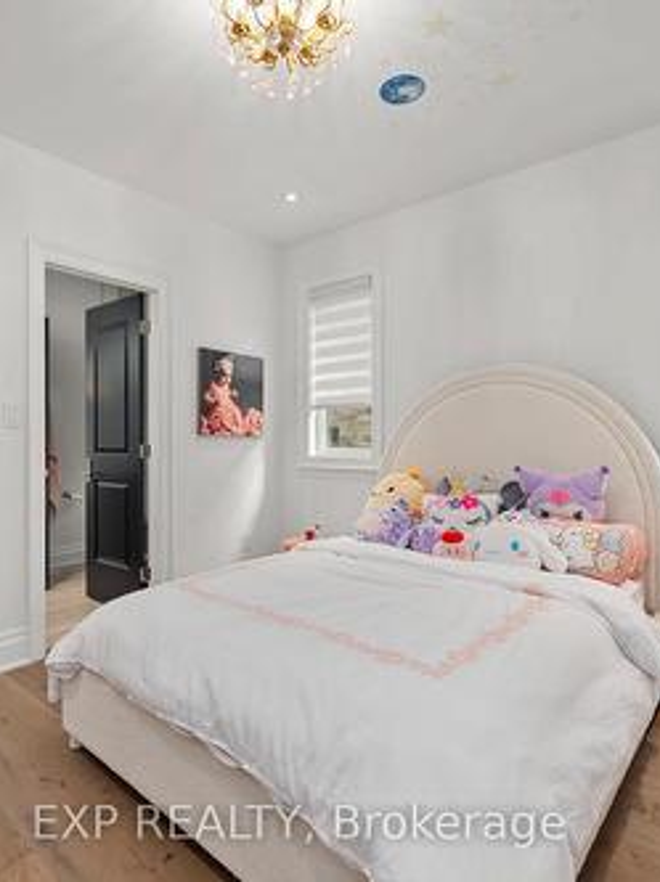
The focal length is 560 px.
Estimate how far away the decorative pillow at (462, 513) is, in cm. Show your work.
Edges: (424, 514), (492, 510)
Actual span ≈ 32.1 cm
Span in pixels = √((492 − 424)² + (514 − 510)²) = 68 px
Distance from the camera = focal length × actual span / span in pixels = 560 × 32.1 / 68 = 264.4 cm
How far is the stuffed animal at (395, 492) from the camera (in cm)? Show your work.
Edges: (370, 491), (427, 491)
Actual span ≈ 30.2 cm
Span in pixels = 427 − 370 = 57 px
Distance from the camera = focal length × actual span / span in pixels = 560 × 30.2 / 57 = 296.7 cm
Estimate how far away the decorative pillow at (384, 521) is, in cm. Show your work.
Edges: (359, 524), (418, 524)
Actual span ≈ 29.2 cm
Span in pixels = 418 − 359 = 59 px
Distance from the camera = focal length × actual span / span in pixels = 560 × 29.2 / 59 = 277.2 cm
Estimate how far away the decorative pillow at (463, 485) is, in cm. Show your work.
Edges: (432, 484), (503, 480)
Actual span ≈ 39.5 cm
Span in pixels = √((503 − 432)² + (484 − 480)²) = 71 px
Distance from the camera = focal length × actual span / span in pixels = 560 × 39.5 / 71 = 311.5 cm
